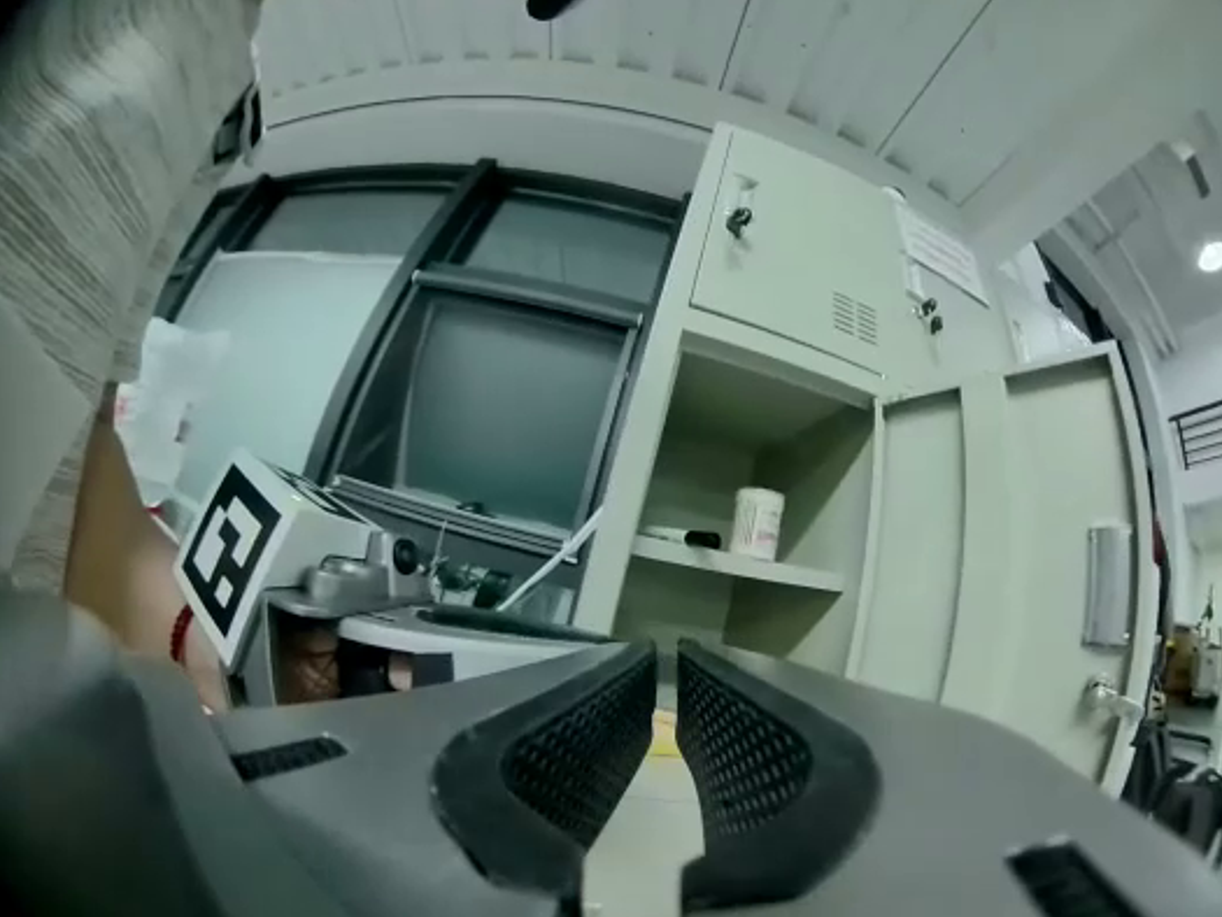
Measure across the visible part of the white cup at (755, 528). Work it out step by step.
Actual size ≈ 7.3 cm
Edge pixels: (752, 556), (761, 490)
Apparent size = √((761 - 752)² + (556 - 490)²) = 67 px
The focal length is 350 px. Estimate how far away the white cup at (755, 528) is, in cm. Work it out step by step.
Depth = focal length × actual size / apparent size = 350 × 7.3 / 67 = 38.1 cm
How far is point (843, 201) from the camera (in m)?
0.458
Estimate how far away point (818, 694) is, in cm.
7.0
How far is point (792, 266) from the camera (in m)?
0.394
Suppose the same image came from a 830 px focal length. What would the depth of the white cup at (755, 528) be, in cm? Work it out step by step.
Depth = focal length × actual size / apparent size = 830 × 7.3 / 67 = 90.4 cm
